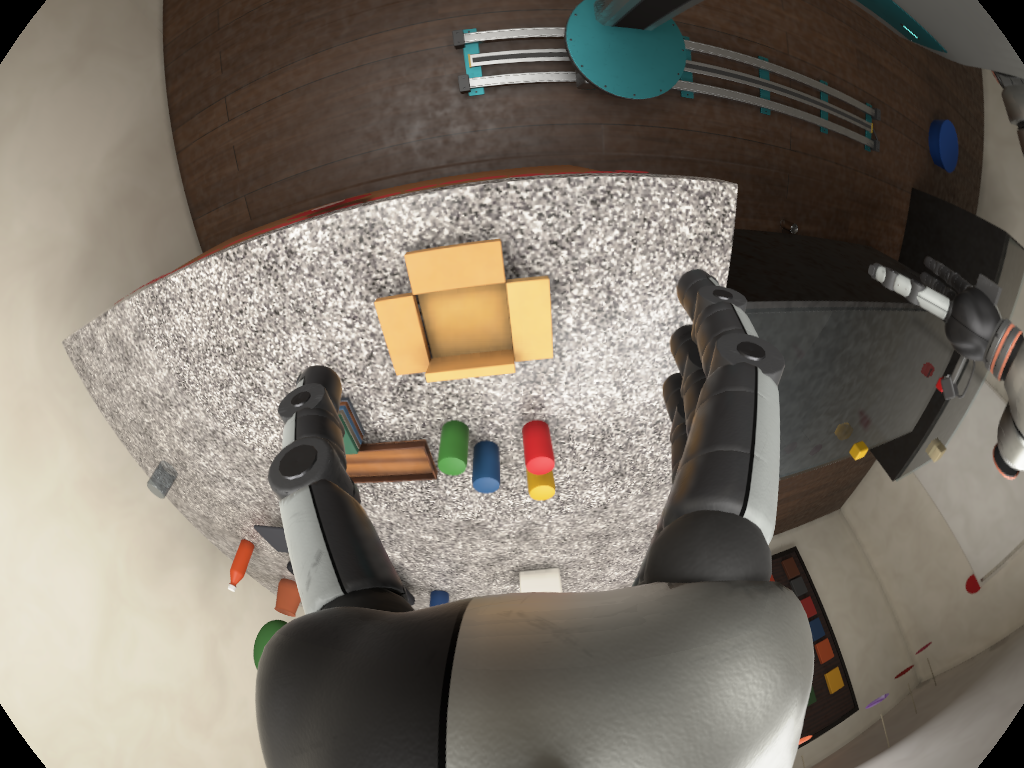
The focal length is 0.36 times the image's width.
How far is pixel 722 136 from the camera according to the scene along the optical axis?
45.54 inches

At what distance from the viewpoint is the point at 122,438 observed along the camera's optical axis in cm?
67.3

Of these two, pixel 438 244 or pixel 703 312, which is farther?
pixel 438 244

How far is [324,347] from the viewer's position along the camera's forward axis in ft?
1.81

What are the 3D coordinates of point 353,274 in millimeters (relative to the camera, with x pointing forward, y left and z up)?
(484, 233, 161)

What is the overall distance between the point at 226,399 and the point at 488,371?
1.909ft

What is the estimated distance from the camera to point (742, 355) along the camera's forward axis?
0.226 ft

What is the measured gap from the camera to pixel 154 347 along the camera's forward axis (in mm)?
513

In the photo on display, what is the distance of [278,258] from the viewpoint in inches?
17.88

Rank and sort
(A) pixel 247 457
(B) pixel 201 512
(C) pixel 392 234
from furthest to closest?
(B) pixel 201 512
(A) pixel 247 457
(C) pixel 392 234

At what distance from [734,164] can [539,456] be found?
5.289ft

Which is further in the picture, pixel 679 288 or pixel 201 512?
pixel 201 512

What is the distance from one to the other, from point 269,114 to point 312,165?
13.72 inches

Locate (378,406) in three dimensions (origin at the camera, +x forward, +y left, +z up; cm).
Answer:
(63.3, 24.4, -4.1)

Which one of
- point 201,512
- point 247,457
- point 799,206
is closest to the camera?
point 247,457

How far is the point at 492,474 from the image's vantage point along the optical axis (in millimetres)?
630

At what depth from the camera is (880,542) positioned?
2.62 m

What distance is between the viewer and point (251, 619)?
130.3 centimetres

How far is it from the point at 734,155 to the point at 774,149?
26.1 centimetres

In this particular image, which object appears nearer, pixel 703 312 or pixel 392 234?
pixel 703 312

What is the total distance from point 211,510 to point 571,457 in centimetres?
116.6

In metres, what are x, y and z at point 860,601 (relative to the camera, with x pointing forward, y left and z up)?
(2.406, -4.314, -2.692)

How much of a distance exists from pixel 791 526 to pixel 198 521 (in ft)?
18.35
